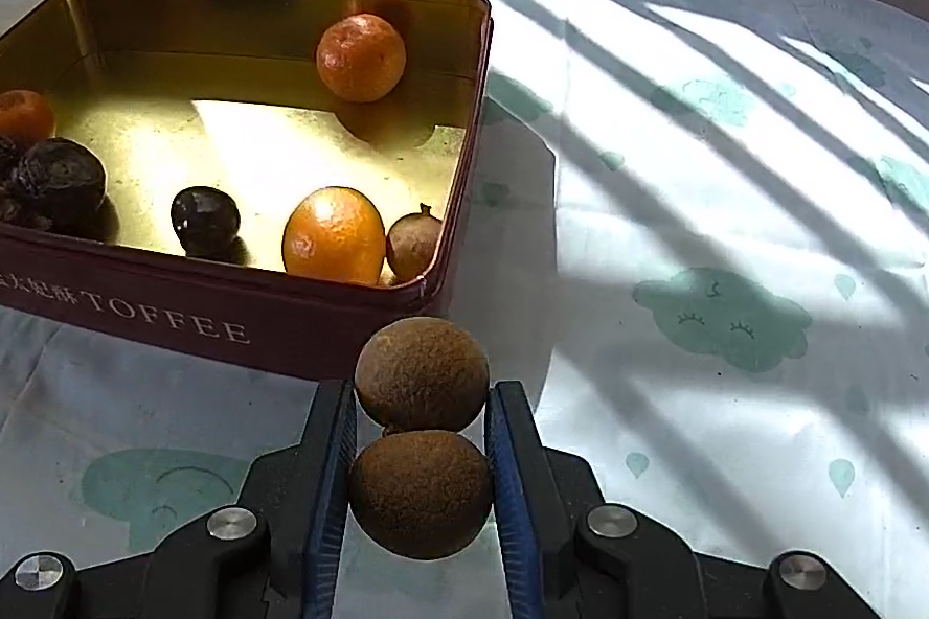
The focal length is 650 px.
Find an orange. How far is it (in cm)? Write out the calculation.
Pixel: (331, 236)
Endpoints: (286, 226), (385, 240)
Apparent size = sqrt((385 - 286)**2 + (240 - 226)**2) = 100 px
Real size ~ 3.4 cm
Depth = focal length * real size / apparent size = 650 * 3.4 / 100 = 22.1 cm
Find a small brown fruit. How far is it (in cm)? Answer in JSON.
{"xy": [412, 241], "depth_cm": 21.1}
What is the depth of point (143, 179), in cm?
26.4
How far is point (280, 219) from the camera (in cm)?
24.9
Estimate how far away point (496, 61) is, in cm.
33.0
